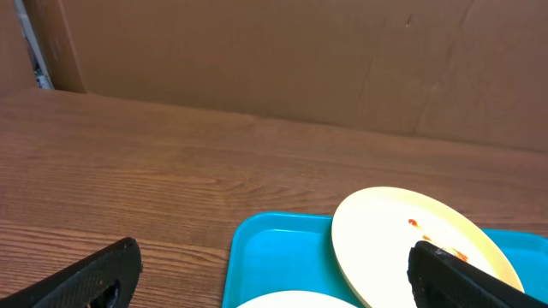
From the fingertips, the distance to the yellow plate at pixel [389, 217] comes to twenty-nine centimetres.
In the gripper's forward direction, the gap from the tips to the tray at pixel [282, 255] measures fifteen centimetres.
The end effector points straight at the tray at pixel [282, 255] after shifting one centimetre right and fifteen centimetres down.
